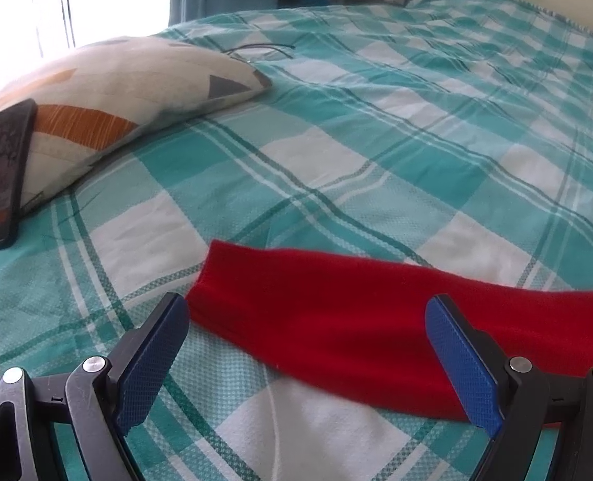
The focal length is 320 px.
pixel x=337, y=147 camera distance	12 inches.
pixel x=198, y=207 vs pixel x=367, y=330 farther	Pixel x=198, y=207.
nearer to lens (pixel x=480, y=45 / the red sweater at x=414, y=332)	The red sweater at x=414, y=332.
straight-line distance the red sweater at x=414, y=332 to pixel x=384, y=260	2 inches.
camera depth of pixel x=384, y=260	8 inches.
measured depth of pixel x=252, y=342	7 inches.
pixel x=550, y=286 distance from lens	7 inches.
